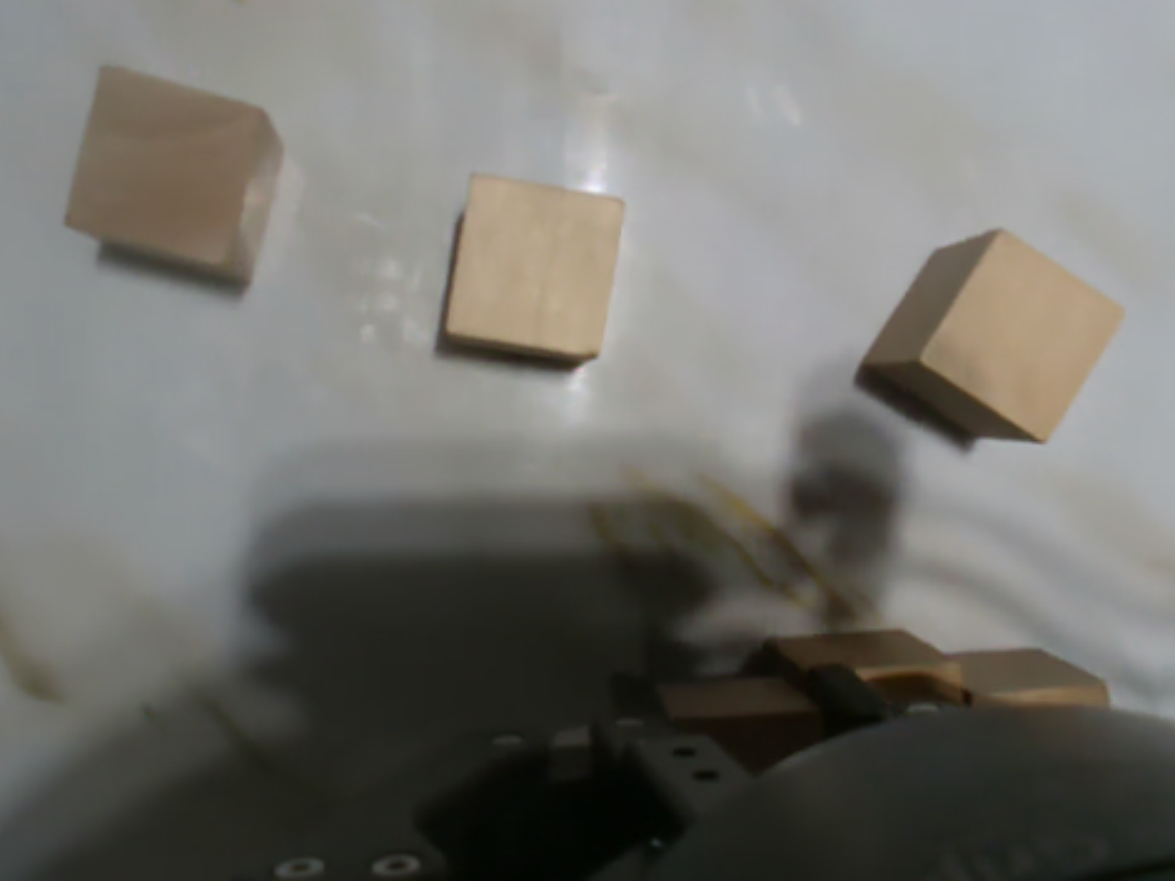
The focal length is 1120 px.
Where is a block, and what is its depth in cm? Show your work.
Location: (986, 348)
Endpoints: (914, 285), (1079, 391)
Span in pixels = sqrt((1079 - 914)^2 + (391 - 285)^2) = 196 px
Physical span ≈ 3.9 cm
Distance from the camera = focal length * physical span / span in pixels = 1120 * 3.9 / 196 = 22.3 cm
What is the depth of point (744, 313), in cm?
24.1
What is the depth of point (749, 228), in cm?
24.0
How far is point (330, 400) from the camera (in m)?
0.235
